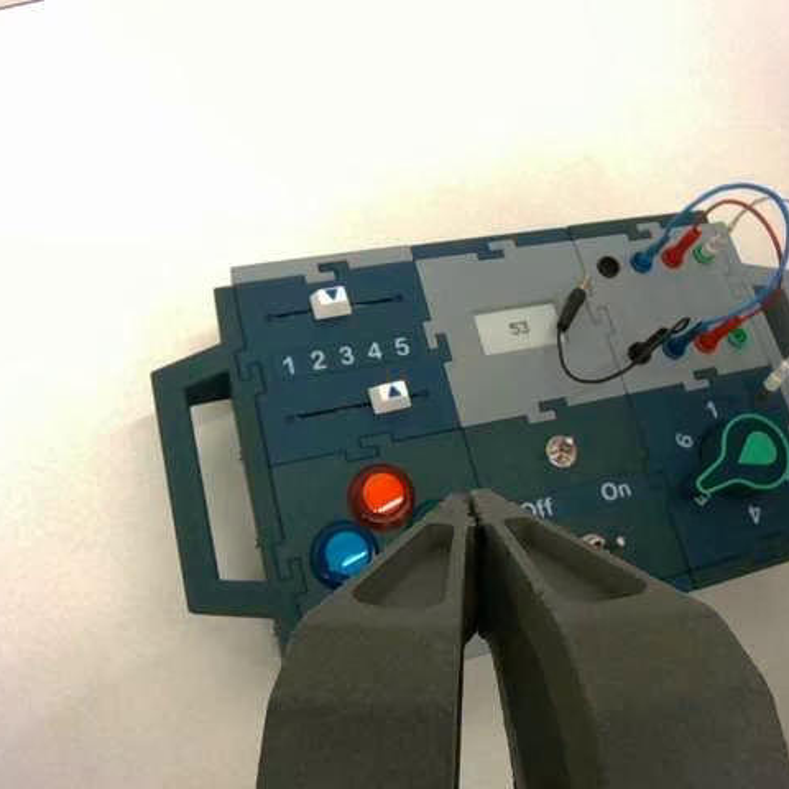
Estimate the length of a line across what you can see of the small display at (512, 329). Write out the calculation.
Real size ≈ 4.5 cm
Endpoints: (479, 335), (554, 323)
Size in pixels = √((554 - 479)² + (335 - 323)²) = 76 px
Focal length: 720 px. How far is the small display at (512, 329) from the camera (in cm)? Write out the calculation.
Depth = focal length × real size / size in pixels = 720 × 4.5 / 76 = 42.6 cm
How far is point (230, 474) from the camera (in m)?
0.419
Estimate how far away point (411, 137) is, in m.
0.532
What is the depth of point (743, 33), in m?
0.647
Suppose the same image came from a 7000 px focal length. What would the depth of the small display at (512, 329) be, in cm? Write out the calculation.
Depth = focal length × real size / size in pixels = 7000 × 4.5 / 76 = 414.5 cm
